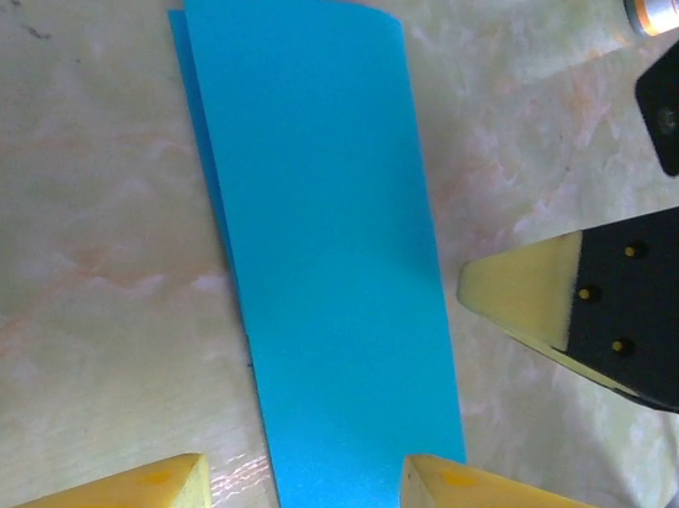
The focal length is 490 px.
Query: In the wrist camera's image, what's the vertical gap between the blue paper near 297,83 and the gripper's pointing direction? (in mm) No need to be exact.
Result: Jog 55mm up.
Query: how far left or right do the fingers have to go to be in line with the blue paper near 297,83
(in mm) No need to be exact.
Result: About 4mm to the left.
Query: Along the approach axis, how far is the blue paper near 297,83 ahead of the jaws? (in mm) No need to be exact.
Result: I'd say 118mm.
